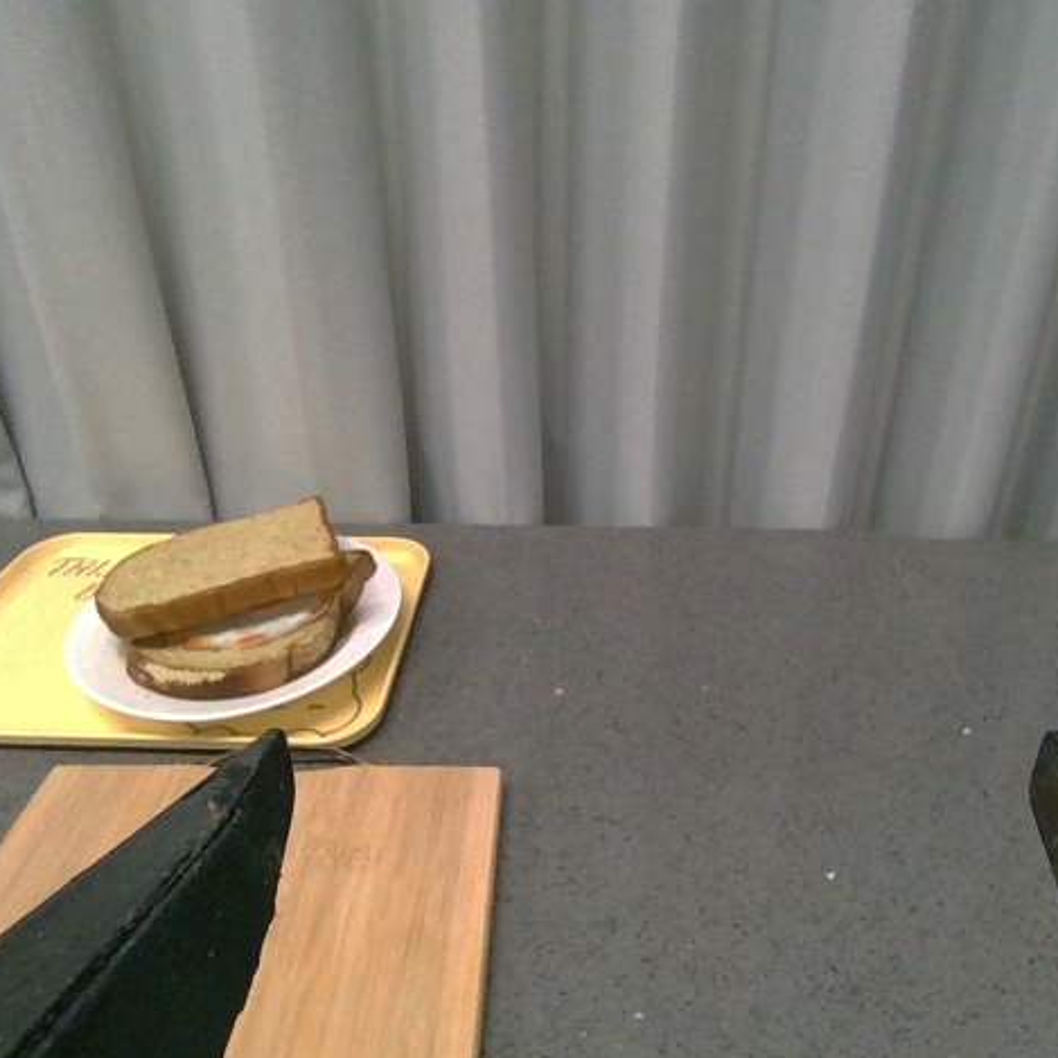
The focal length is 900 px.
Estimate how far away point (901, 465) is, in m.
0.742
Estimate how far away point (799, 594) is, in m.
0.655
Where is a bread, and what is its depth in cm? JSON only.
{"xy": [235, 565], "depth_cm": 52.4}
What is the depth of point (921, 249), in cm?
65.7
